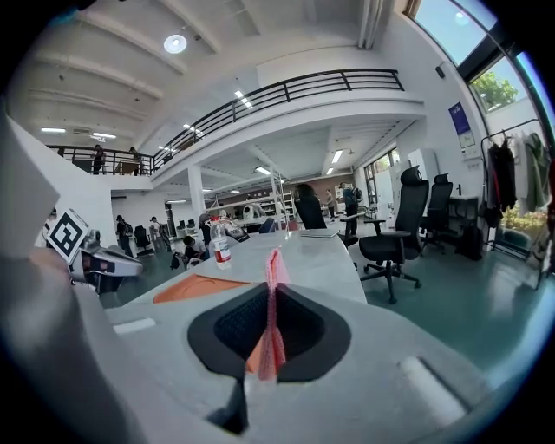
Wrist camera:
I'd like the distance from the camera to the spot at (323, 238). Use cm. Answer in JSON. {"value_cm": 73.2}
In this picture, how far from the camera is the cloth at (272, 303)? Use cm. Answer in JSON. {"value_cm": 9.6}
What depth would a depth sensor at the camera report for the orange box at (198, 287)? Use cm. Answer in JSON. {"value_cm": 27.0}
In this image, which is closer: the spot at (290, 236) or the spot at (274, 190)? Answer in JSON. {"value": "spot at (290, 236)"}
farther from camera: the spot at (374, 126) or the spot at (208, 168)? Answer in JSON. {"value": "spot at (208, 168)"}
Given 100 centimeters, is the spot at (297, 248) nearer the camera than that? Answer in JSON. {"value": true}
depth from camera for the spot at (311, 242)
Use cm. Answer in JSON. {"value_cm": 70.9}
